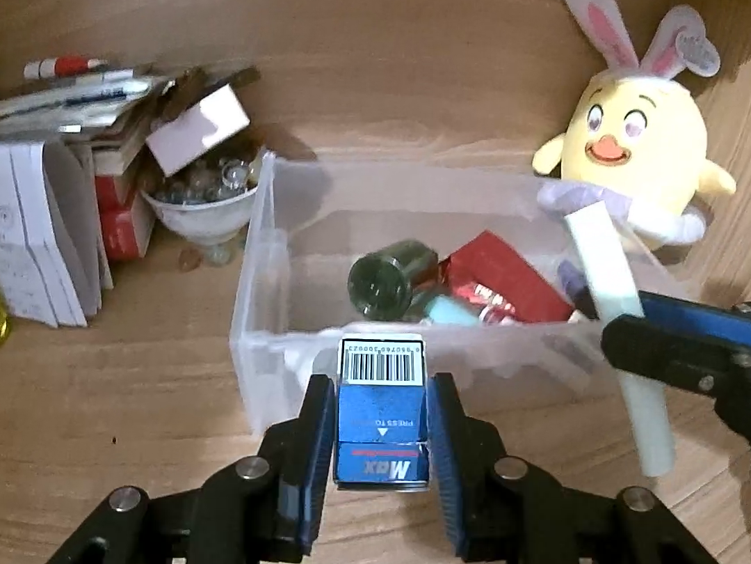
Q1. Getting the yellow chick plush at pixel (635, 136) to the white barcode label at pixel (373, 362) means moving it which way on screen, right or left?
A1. Left

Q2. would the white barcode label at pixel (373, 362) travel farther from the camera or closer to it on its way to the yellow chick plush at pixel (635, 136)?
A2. Farther

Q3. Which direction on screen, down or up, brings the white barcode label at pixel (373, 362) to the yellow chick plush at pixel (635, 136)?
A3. Up

